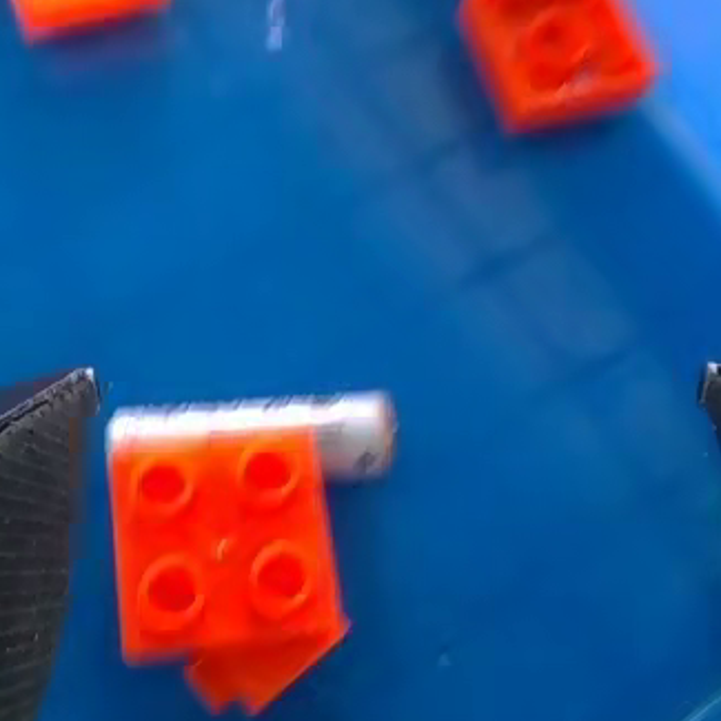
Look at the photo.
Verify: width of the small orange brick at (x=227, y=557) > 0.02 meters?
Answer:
yes
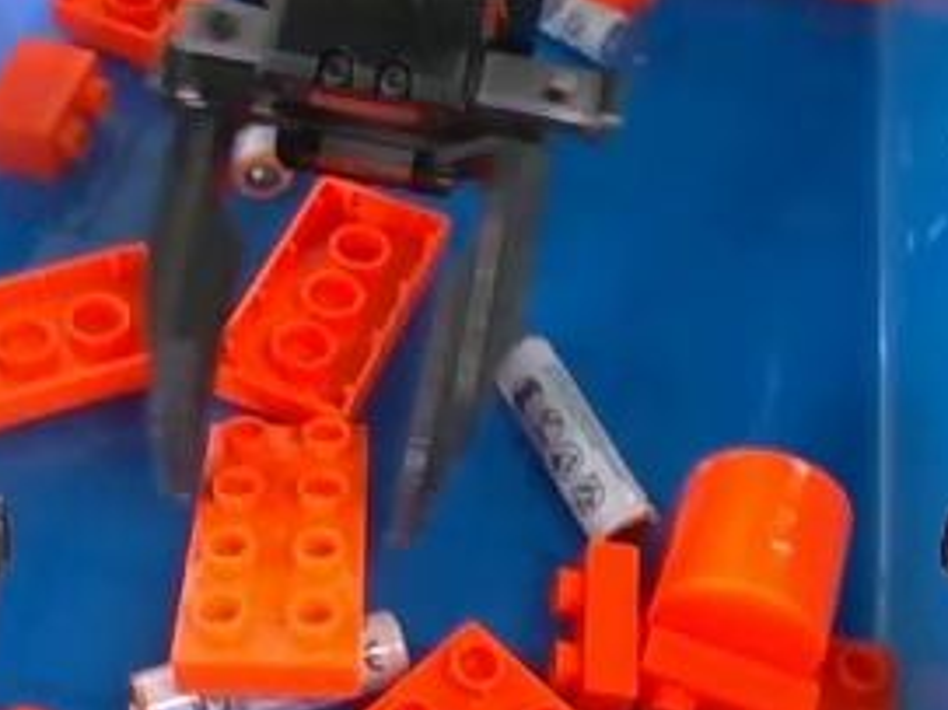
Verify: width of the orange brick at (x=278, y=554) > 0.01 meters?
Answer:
yes
